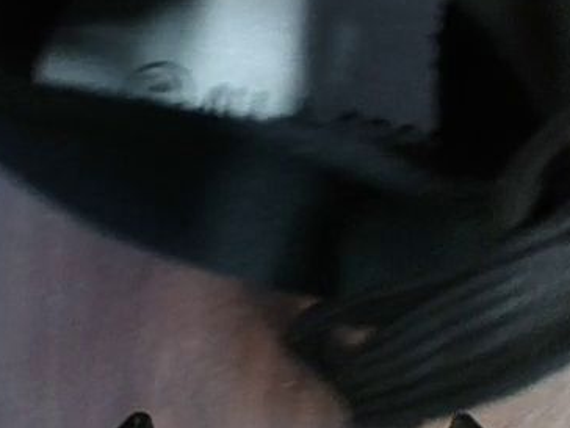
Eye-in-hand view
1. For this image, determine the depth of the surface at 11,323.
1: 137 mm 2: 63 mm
1
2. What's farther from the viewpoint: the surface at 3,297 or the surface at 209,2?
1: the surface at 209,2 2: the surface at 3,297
2
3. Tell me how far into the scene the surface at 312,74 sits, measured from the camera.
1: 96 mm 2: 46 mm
1
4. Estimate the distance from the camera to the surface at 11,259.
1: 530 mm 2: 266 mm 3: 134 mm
3
